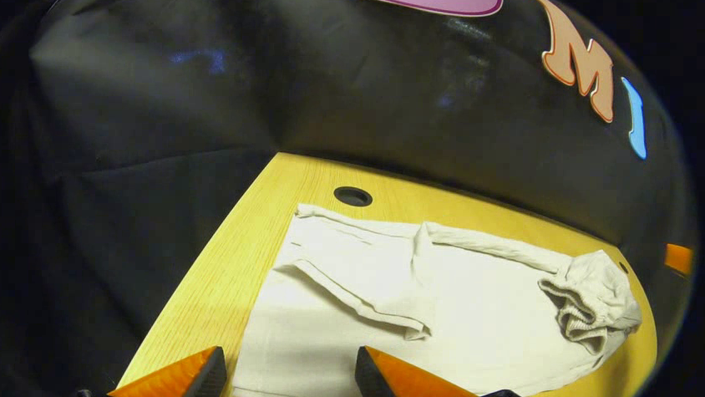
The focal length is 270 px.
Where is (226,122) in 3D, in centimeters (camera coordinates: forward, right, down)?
(37.1, -18.7, -14.3)

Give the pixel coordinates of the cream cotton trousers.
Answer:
(428, 313)

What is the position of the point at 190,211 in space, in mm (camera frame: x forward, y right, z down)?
(386, -268, 15)

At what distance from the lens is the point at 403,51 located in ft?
1.092

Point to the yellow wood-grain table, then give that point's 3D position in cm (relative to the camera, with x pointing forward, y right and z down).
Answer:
(230, 269), at (18.6, -9.5, 6.2)

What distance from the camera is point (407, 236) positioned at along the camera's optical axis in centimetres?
26.3

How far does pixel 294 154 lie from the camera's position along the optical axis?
0.436 m

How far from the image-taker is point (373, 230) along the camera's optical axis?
0.846ft

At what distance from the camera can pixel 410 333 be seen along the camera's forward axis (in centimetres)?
16.2

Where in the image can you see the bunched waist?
(593, 302)

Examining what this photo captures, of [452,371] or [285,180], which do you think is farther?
[285,180]

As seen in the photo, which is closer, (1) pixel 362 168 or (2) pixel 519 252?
(2) pixel 519 252

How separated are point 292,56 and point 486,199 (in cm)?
42.7

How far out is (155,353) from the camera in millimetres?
101

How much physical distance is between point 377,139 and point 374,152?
0.083 ft

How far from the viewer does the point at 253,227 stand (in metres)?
0.240

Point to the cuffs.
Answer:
(346, 269)

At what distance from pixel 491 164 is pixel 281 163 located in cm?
35.5

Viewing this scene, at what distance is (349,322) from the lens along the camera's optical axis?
0.164 metres

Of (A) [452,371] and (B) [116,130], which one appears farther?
(B) [116,130]

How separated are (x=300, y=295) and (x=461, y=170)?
0.372 metres
